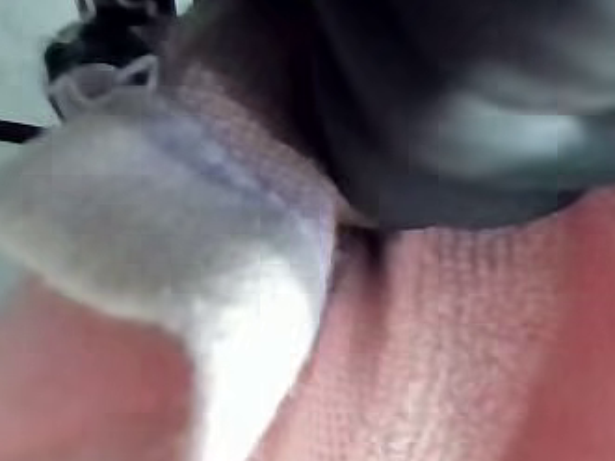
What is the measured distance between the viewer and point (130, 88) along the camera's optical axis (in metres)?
0.10

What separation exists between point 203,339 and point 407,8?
0.05 meters

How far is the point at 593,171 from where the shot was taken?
73mm

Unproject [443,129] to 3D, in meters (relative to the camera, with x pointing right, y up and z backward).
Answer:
(0.017, 0.013, -0.070)

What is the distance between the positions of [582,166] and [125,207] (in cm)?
6.7

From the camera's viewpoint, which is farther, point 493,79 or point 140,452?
point 140,452

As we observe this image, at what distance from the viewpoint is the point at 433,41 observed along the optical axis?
0.06m

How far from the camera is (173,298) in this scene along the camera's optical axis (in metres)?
0.08

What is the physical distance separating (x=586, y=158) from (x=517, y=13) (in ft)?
0.08

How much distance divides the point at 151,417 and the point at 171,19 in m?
0.07

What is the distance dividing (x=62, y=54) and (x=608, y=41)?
0.09m

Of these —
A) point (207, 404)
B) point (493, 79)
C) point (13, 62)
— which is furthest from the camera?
point (13, 62)

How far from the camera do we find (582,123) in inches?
2.65

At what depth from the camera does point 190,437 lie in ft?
0.32

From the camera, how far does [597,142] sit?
2.73 inches

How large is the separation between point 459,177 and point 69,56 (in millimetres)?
75

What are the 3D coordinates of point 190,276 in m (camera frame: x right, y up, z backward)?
(-0.017, -0.007, -0.085)

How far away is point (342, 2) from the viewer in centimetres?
7.1

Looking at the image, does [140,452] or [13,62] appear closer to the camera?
[140,452]

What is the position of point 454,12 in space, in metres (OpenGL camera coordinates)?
(0.016, 0.024, -0.061)

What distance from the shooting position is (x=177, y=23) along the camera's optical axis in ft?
0.33

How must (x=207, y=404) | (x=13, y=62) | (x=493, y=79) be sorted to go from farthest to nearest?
(x=13, y=62) > (x=207, y=404) > (x=493, y=79)

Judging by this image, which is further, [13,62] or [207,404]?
[13,62]
